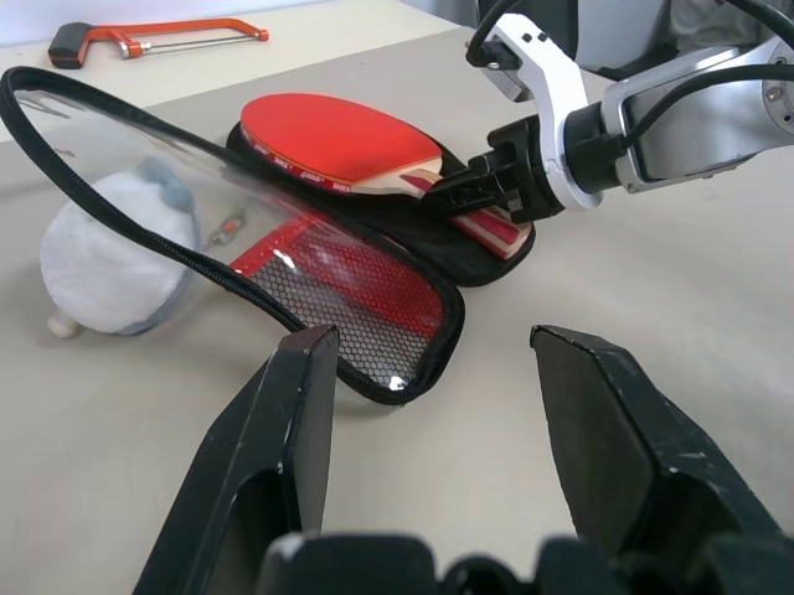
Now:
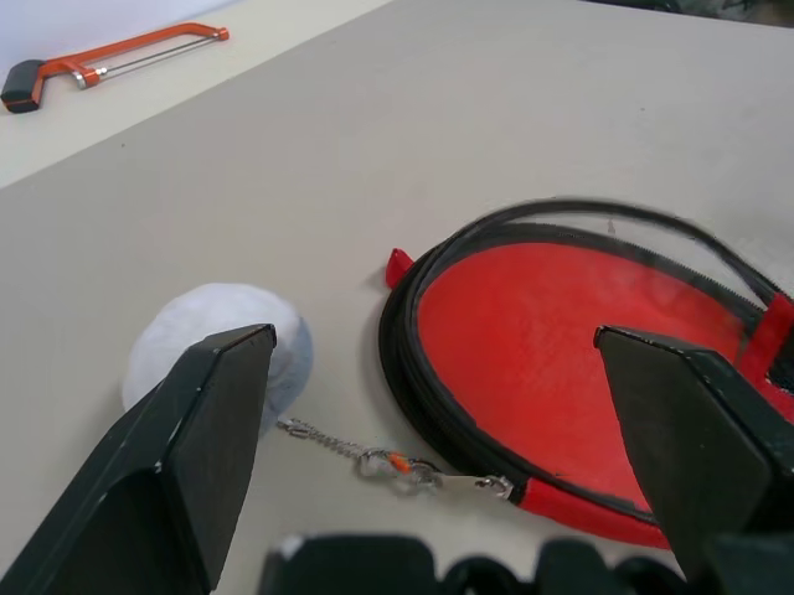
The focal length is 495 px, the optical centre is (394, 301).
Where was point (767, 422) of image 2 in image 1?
on the gripper
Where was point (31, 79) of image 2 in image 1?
[79, 40]
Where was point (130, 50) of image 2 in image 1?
[174, 32]
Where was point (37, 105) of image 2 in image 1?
[80, 65]
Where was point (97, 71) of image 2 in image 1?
[141, 45]
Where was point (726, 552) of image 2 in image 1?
on the gripper
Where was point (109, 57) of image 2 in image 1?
[154, 35]
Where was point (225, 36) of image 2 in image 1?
[265, 37]
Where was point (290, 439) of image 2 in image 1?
hidden
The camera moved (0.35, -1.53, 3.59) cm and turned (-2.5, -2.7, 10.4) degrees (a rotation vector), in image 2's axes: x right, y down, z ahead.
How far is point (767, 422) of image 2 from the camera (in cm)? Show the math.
In image 1: it moves with the camera, so can't triangulate
Depth ≈ 6.3 cm
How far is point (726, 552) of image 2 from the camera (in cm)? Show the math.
In image 1: it moves with the camera, so can't triangulate
Depth ≈ 5.0 cm
